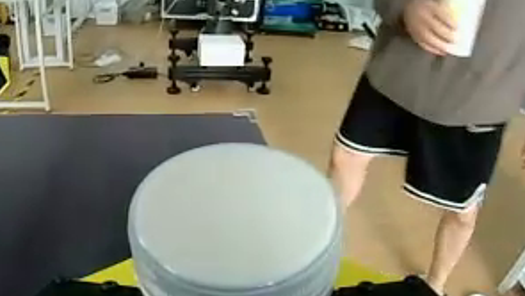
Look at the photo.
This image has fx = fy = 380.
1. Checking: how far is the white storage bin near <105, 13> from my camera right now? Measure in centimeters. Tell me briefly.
360.7 cm or so.
